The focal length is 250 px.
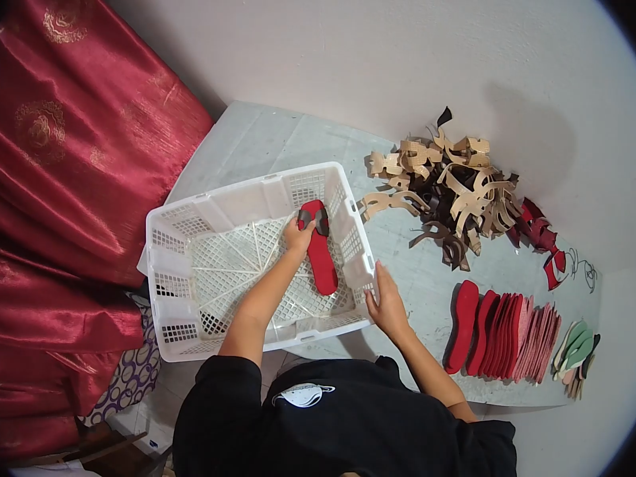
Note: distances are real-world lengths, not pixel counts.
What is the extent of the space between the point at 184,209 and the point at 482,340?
2.789 ft

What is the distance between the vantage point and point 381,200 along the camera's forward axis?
64.8cm

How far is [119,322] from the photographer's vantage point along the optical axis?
60.4 centimetres

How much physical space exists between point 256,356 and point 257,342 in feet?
0.101

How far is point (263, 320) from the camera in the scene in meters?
0.385

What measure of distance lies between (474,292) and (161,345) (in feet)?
2.565

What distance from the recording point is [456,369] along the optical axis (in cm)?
53.1

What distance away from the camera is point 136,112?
1.688ft

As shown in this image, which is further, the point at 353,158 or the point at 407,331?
the point at 353,158

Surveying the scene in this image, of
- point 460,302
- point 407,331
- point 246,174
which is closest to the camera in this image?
point 407,331

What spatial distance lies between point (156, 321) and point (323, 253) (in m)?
0.416

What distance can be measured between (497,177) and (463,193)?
8.79 inches

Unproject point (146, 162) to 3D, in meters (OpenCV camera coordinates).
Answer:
(-0.537, -0.243, 0.608)

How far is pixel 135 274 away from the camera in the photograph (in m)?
0.631

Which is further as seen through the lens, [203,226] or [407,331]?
[203,226]

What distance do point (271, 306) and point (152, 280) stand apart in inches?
11.14

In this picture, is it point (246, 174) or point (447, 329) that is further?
point (246, 174)

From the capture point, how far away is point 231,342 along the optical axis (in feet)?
1.013

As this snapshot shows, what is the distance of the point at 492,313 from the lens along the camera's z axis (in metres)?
0.544

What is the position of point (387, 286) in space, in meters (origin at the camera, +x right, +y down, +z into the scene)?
(0.125, 0.087, 0.426)

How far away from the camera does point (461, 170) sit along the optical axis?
1.917ft

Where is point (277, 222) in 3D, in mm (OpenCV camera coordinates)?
(-107, -43, 651)

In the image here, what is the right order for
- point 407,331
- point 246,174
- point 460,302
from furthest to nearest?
point 246,174 > point 460,302 > point 407,331
